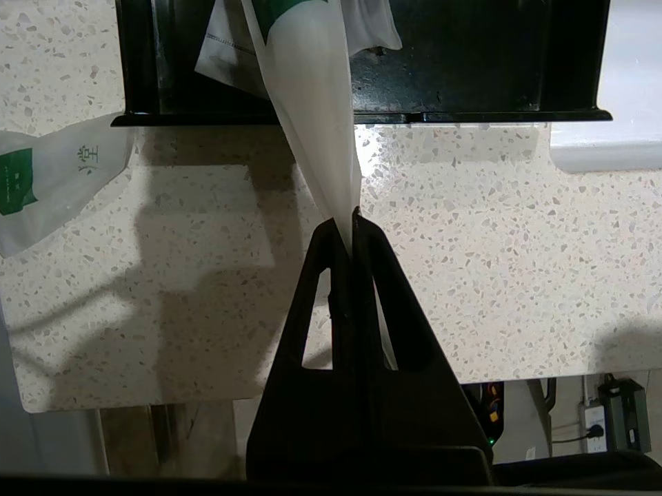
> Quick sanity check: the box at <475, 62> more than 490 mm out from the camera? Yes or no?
No
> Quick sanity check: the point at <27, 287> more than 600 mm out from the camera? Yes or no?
No
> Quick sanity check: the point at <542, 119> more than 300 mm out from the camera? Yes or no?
No
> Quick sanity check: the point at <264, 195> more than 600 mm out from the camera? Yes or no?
No
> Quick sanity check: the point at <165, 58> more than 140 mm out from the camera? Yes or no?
Yes
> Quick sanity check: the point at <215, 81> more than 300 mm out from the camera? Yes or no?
No
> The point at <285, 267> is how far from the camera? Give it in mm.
About 258 mm
